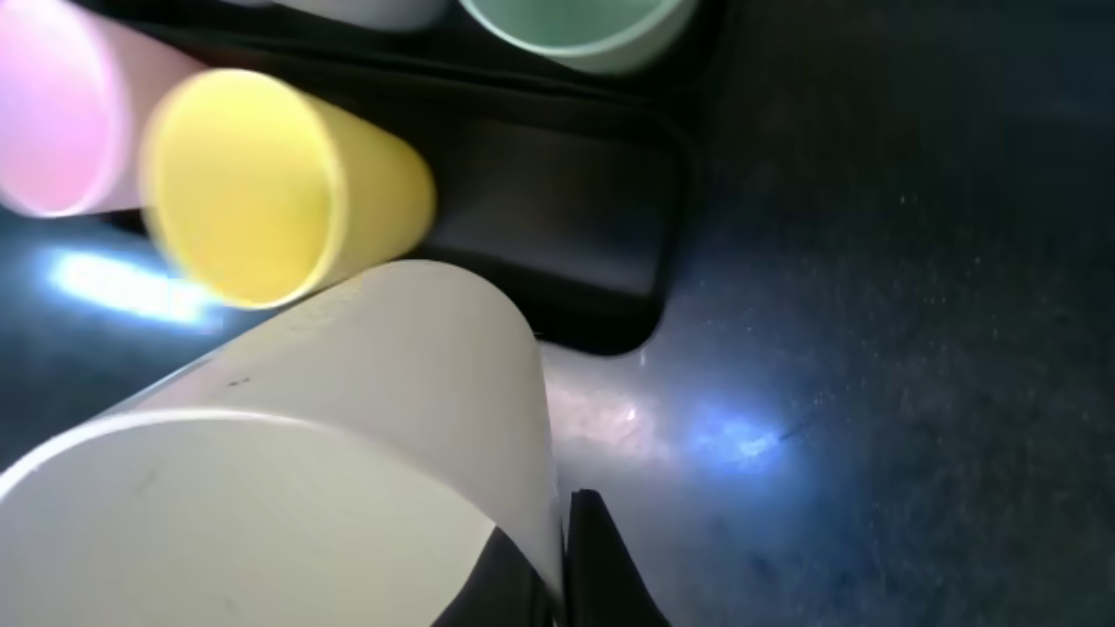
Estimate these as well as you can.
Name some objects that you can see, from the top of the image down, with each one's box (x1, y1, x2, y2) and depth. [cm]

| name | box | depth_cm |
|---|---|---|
| black plastic tray | [78, 0, 740, 103] | 21.6 |
| black plastic tray | [162, 33, 697, 355] | 23.1 |
| yellow cup | [141, 70, 436, 308] | 19.6 |

